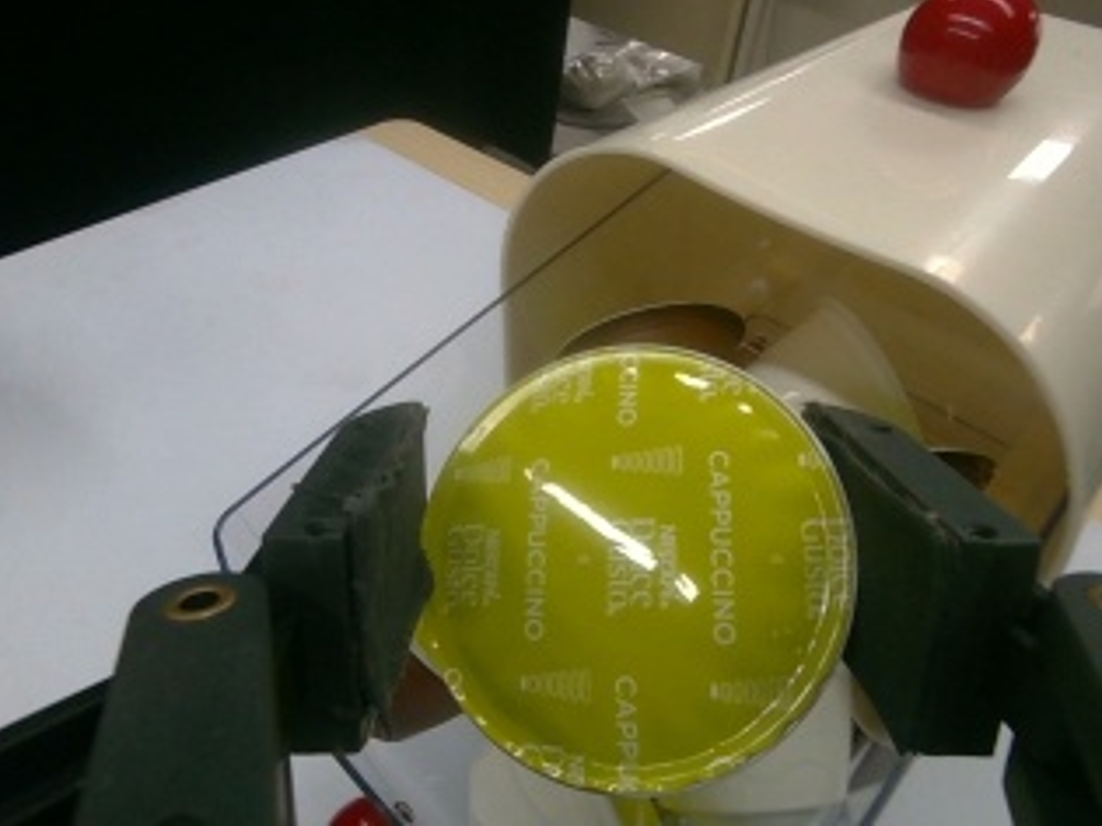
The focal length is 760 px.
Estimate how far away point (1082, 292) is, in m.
0.122
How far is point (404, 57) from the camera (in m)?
1.213
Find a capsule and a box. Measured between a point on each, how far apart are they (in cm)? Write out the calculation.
Capsule: pixel (634, 568), depth ≈ 8.7 cm
Box: pixel (890, 215), depth ≈ 12.3 cm
Gap in the image plane ≈ 6.8 cm
Depth gap = 12.3 - 8.7 = 3.6 cm
Straight-line distance = sqrt(gap in the image plane^2 + depth gap^2) = sqrt(6.8^2 + 3.6^2) = 7.7 cm
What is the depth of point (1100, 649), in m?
0.060
